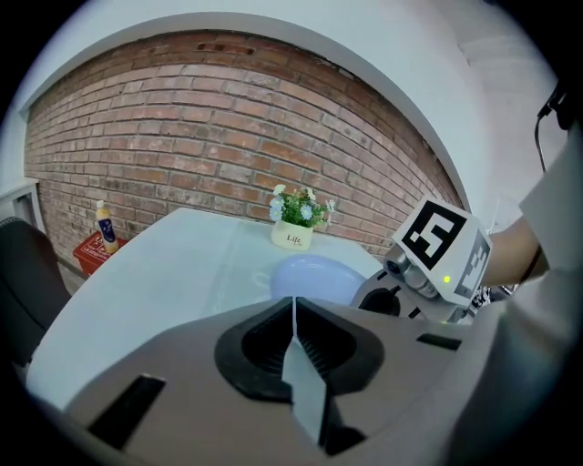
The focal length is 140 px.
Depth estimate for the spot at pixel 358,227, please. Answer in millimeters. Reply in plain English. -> Measured from the camera, the spot at pixel 358,227 is 642 millimeters away.
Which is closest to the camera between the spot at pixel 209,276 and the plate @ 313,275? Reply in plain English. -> Measured from the camera, the closer of the spot at pixel 209,276 and the plate @ 313,275 is the spot at pixel 209,276.
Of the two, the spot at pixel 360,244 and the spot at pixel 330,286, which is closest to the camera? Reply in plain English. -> From the camera's viewpoint, the closer of the spot at pixel 360,244 and the spot at pixel 330,286 is the spot at pixel 330,286.
